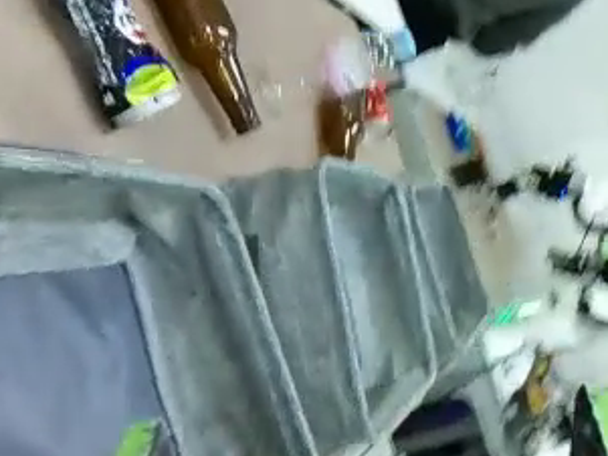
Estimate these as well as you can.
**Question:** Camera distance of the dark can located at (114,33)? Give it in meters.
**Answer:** 0.473 meters.

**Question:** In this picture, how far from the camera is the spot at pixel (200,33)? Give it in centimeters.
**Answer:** 61.5 centimeters.

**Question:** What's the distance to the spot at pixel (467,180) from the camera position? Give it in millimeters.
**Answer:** 2507 millimeters.

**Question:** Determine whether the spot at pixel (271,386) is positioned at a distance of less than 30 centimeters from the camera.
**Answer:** Nope.

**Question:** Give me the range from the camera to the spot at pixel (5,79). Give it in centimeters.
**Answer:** 42.0 centimeters.

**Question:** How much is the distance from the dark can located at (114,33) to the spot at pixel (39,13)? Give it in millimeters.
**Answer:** 57 millimeters.

